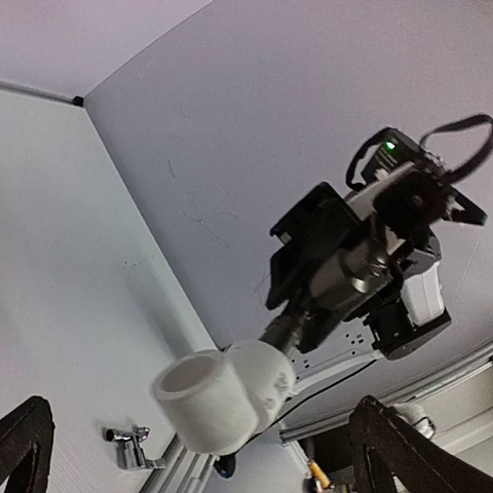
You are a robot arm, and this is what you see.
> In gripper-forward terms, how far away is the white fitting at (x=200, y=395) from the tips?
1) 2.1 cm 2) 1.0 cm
1) 2.1 cm
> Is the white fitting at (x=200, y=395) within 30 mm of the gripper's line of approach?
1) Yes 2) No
1) Yes
